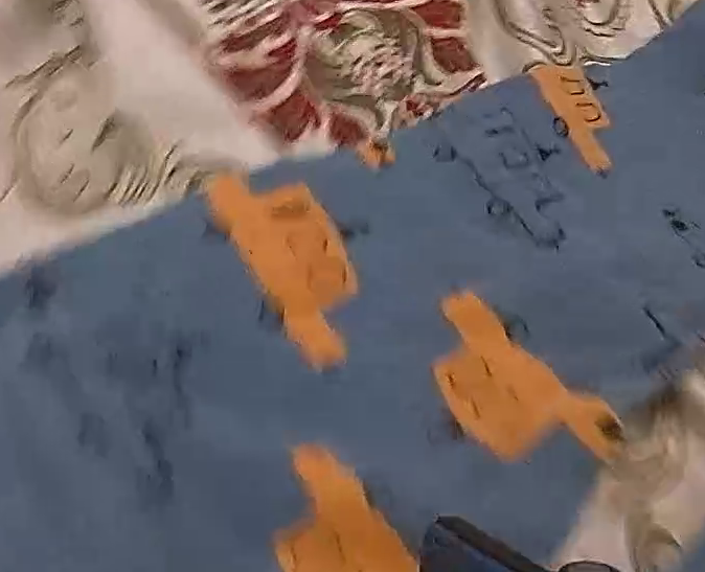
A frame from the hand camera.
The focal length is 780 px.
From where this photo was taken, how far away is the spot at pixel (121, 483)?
About 23.6 cm from the camera.

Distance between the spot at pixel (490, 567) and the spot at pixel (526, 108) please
30.8 cm or so.

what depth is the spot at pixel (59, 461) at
Maybe 23.5 cm.

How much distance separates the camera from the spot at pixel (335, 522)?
That's 24.2 cm.

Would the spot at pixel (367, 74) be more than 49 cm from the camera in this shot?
No

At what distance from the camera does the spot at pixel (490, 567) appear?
The camera is 10.7 cm from the spot at pixel (490, 567).

